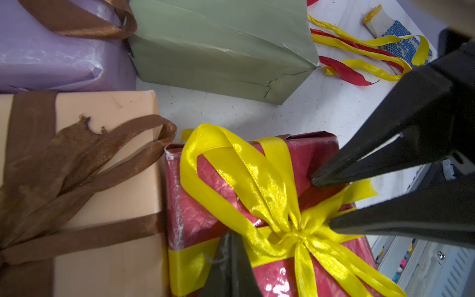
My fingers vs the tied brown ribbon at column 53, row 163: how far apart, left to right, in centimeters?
left 9.5 cm
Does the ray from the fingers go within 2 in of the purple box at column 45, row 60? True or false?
false
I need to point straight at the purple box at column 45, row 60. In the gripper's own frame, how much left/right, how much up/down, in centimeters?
left 10.6 cm and up 8.6 cm
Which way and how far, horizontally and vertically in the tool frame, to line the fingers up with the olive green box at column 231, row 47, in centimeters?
left 0.2 cm and up 9.4 cm
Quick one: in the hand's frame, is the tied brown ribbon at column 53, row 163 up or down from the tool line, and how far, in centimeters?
up 4.1 cm
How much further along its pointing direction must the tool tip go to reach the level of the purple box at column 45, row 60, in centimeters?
4.1 cm
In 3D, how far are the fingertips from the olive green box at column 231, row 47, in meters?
0.138 m
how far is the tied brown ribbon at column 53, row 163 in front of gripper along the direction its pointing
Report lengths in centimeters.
1.2 cm
